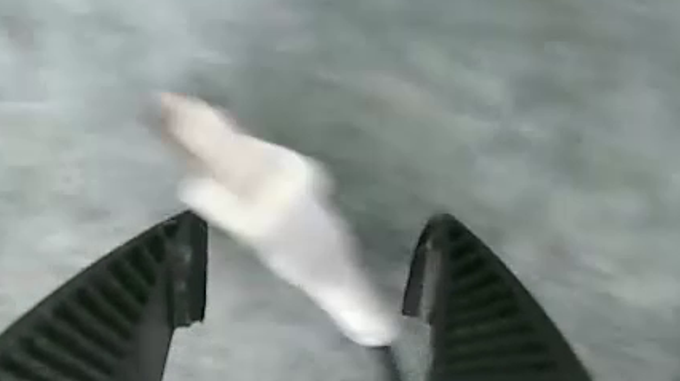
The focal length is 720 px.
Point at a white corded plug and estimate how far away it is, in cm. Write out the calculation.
Location: (254, 188)
Edges: (252, 248), (320, 166)
Apparent size = √((320 − 252)² + (248 − 166)²) = 107 px
True size ≈ 1.7 cm
Distance = focal length × true size ÷ apparent size = 720 × 1.7 ÷ 107 = 11.4 cm
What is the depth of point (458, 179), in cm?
11.9
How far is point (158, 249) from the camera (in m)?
0.115
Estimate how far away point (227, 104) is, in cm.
11.4
